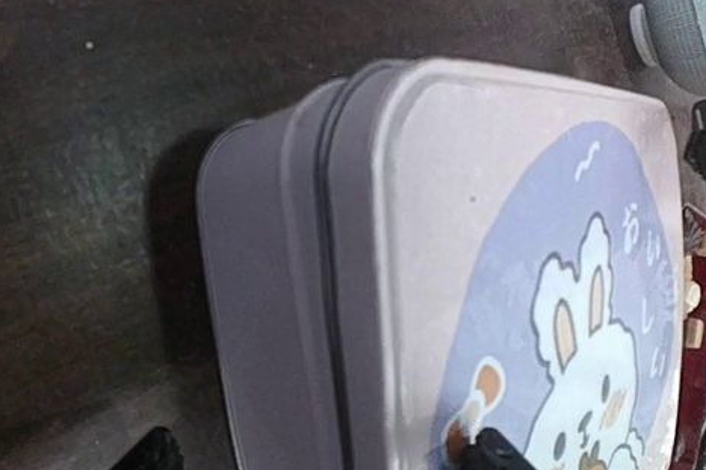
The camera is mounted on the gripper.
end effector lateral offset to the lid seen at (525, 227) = 4 cm right
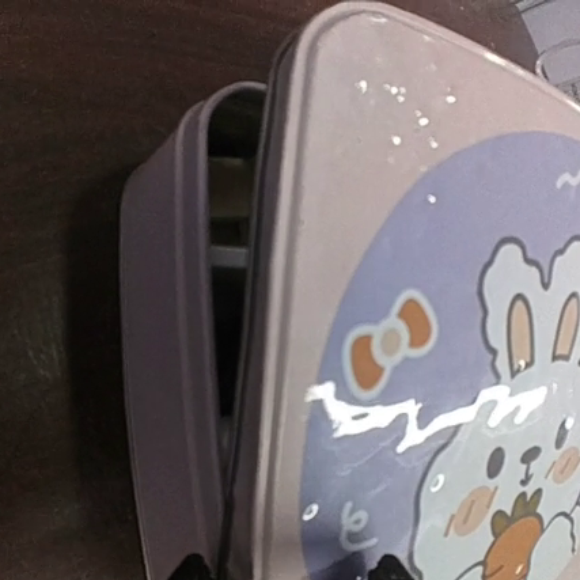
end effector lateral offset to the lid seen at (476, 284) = 4 cm right
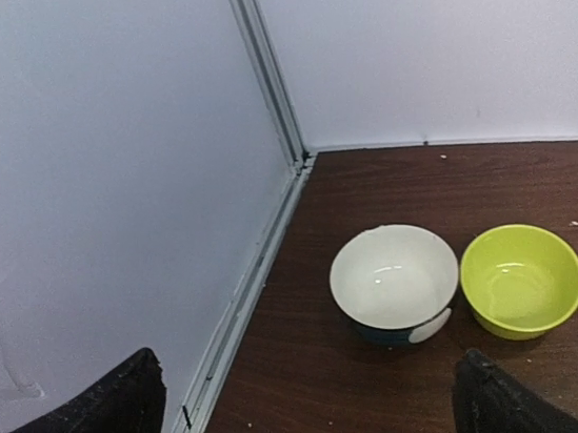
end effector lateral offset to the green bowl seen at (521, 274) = 21 cm right
